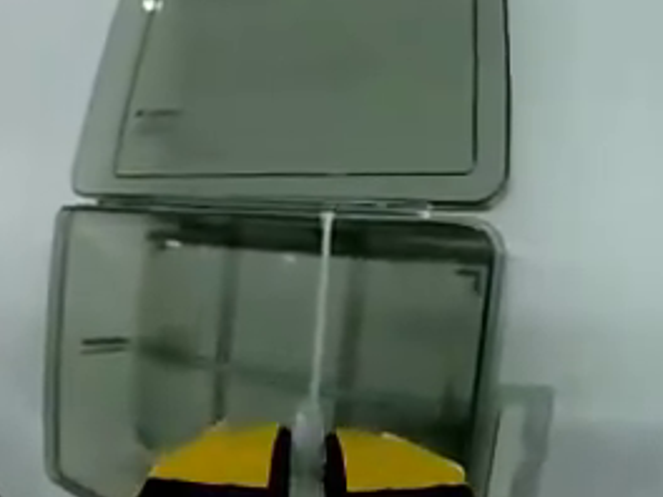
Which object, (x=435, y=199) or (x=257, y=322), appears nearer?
(x=435, y=199)

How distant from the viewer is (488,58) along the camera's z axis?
13.9cm

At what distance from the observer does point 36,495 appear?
263 mm

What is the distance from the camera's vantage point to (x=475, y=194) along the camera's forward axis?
131 mm

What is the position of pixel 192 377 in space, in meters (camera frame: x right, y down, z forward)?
(-0.058, 0.055, 0.213)

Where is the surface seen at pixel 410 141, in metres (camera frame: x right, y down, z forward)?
(0.023, -0.031, 0.153)

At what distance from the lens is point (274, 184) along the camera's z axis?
16.7cm

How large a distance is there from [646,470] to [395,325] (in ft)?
0.331

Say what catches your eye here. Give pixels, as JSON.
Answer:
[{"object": "thin clear divider", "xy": [325, 304]}, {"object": "open clear plastic box", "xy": [254, 355]}]

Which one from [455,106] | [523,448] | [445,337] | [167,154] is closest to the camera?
[523,448]

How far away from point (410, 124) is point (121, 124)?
0.122 meters

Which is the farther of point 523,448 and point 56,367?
point 56,367

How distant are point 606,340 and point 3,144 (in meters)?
0.348

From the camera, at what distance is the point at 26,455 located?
0.267 metres

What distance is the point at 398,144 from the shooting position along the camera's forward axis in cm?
15.5

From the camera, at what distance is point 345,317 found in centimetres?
18.6

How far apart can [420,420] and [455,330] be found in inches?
1.31

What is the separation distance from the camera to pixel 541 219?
0.528ft
